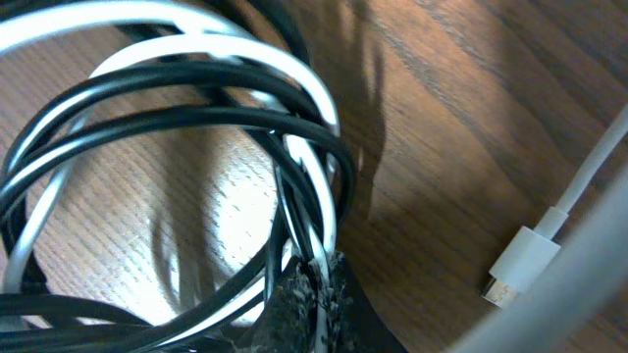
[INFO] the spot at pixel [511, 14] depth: 89 millimeters.
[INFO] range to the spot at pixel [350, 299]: 69 millimeters.
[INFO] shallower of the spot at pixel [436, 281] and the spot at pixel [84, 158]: The spot at pixel [436, 281].
